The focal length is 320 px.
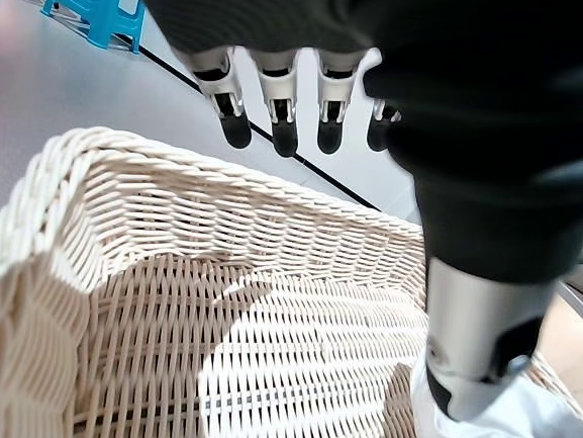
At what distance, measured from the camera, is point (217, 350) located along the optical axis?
0.612 feet

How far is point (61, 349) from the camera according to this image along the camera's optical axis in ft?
0.40

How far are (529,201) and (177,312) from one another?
7.36 inches

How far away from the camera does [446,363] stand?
0.07 meters

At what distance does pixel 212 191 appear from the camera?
194 millimetres

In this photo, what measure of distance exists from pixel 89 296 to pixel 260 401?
0.360ft

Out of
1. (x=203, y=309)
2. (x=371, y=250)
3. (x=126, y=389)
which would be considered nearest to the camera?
(x=126, y=389)

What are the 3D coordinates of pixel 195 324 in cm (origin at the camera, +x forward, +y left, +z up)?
(19.1, 5.9, -6.5)

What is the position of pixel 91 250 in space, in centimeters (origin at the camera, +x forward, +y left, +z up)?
(16.2, 10.3, -1.6)

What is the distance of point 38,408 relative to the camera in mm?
101

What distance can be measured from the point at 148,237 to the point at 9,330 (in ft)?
0.38

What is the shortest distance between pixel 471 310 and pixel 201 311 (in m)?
0.17

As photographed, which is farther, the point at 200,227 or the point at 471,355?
the point at 200,227

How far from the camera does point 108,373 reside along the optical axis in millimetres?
145

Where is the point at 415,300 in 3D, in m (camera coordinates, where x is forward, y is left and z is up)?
(0.332, -0.132, -0.087)

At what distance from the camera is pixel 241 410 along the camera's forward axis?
0.17 m

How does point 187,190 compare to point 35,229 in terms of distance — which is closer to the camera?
point 35,229

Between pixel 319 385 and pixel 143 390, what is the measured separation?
111 mm

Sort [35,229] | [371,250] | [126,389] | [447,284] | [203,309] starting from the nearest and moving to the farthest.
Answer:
[447,284] < [35,229] < [126,389] < [203,309] < [371,250]

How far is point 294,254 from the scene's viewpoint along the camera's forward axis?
25.1 cm

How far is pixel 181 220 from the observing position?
0.20 meters

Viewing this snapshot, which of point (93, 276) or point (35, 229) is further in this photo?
point (93, 276)
